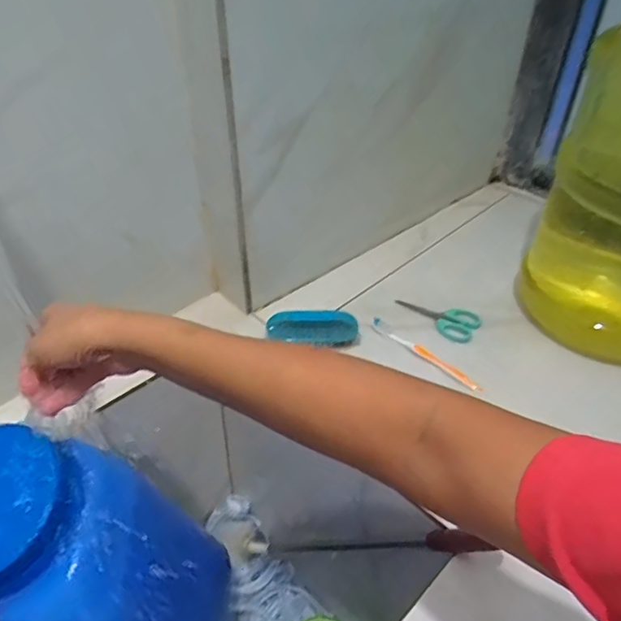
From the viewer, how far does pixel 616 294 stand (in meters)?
0.806

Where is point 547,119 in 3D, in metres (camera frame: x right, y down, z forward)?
(0.401, -0.322, 0.902)

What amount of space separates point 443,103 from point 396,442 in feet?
2.489

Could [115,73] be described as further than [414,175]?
No

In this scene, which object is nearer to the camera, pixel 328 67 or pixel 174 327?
pixel 174 327

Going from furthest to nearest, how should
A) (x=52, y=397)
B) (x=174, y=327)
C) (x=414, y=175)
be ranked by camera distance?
(x=414, y=175) → (x=52, y=397) → (x=174, y=327)

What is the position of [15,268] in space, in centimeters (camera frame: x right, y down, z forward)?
(-30.3, -4.3, 54.9)

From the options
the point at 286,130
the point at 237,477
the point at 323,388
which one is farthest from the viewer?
the point at 286,130

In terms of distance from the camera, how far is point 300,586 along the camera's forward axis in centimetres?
84.2

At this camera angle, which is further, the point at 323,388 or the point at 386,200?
the point at 386,200

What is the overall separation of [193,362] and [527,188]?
2.818ft

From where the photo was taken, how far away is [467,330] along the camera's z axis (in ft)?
2.378

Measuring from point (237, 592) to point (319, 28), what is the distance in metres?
1.014

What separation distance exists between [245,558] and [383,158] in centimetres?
75.1

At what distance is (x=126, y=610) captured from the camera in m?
0.420

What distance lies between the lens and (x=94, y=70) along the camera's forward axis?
1.886 ft

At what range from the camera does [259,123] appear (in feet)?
4.031

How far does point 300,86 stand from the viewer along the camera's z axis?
1124 millimetres

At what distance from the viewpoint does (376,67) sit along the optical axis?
96.8 cm

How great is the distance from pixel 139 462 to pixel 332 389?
2.060 ft

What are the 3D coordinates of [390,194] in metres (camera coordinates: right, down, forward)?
(0.157, -0.226, 1.042)

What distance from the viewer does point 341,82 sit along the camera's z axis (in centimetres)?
104.7

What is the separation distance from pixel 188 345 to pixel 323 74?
34.52 inches
